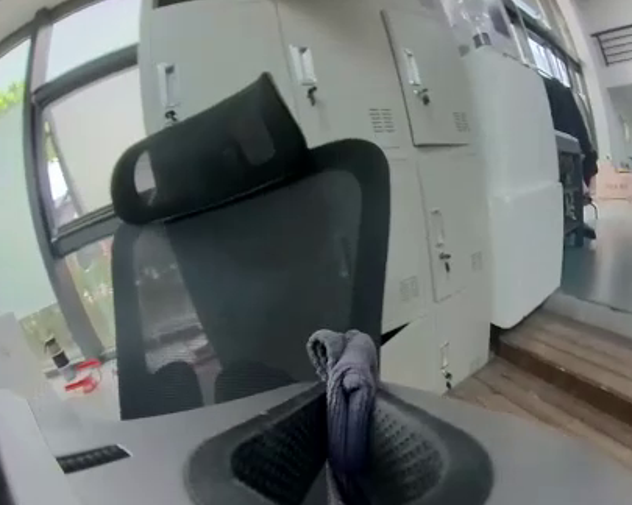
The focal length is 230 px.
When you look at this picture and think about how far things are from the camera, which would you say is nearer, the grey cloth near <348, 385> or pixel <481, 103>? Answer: grey cloth near <348, 385>
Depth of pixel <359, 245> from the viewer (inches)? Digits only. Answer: 10.9
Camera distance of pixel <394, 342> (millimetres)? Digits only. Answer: 628
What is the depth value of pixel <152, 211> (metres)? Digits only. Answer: 0.368
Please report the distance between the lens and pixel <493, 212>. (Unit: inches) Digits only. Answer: 26.4
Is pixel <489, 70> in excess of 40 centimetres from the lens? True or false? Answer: true
